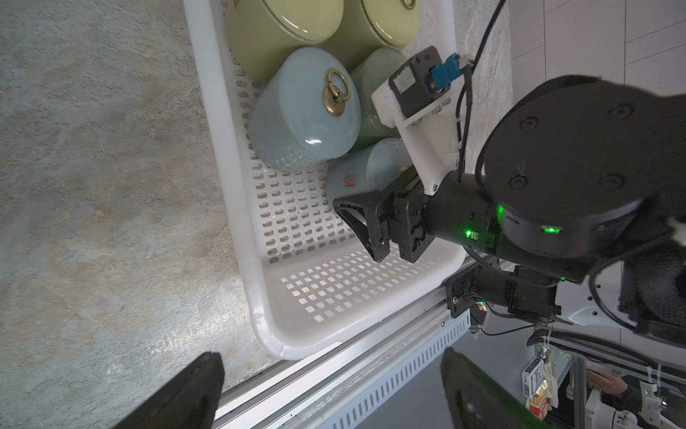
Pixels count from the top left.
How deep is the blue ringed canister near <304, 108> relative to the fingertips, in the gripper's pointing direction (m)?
Around 0.132 m.

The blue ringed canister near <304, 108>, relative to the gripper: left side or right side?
Left.

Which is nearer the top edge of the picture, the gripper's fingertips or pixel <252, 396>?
The gripper's fingertips.

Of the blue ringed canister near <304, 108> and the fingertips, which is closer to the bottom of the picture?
The fingertips.

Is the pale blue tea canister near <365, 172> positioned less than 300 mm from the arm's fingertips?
Yes.

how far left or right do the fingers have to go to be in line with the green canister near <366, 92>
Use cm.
2.9 cm to the right.

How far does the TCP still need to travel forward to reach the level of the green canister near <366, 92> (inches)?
Around 7.4 in.

